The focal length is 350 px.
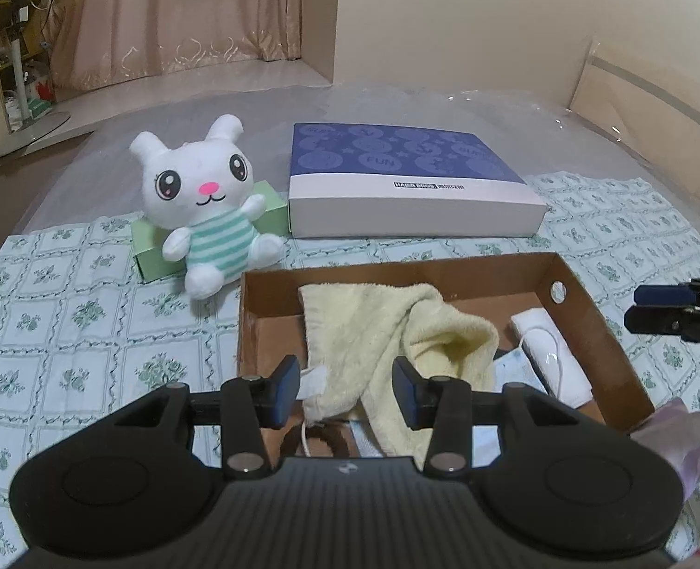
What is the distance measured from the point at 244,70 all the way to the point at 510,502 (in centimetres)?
167.4

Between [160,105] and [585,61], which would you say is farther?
[585,61]

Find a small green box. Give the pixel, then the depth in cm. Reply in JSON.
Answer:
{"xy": [143, 245], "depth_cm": 33.3}

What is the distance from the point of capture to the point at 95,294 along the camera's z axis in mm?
324

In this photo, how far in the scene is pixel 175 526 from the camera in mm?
39

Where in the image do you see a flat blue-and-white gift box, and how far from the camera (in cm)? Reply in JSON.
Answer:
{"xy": [403, 180], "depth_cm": 43.1}

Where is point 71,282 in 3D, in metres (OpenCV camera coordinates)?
(-0.350, -0.001, 0.330)

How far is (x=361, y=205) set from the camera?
401 millimetres

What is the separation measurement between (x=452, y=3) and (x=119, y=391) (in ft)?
4.63

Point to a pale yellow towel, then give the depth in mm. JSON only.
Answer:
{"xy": [380, 324], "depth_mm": 258}

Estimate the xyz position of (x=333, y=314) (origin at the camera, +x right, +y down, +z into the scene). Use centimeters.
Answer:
(-1.4, 2.5, 28.3)

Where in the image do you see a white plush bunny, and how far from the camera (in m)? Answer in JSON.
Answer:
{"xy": [204, 194], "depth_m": 0.299}

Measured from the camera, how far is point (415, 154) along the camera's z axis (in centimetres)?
49.8

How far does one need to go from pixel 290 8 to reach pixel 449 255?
161.0 cm

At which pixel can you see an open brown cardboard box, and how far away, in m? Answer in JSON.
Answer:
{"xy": [403, 268], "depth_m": 0.316}

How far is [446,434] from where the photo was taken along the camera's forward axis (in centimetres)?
6.9

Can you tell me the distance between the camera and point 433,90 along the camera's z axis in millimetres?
1070

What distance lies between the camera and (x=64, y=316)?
295mm

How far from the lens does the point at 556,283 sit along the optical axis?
345 mm

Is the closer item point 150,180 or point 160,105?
point 150,180

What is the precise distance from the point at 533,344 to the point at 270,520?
322mm

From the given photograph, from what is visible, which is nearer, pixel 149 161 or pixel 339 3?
pixel 149 161
